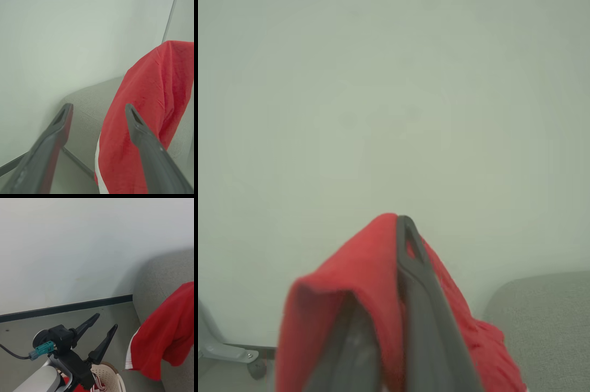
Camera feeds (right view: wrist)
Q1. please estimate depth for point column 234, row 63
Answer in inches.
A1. 21.8

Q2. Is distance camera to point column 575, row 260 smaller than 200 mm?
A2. no

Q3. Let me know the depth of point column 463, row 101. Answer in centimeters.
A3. 46.6

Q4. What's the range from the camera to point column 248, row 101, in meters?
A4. 0.573

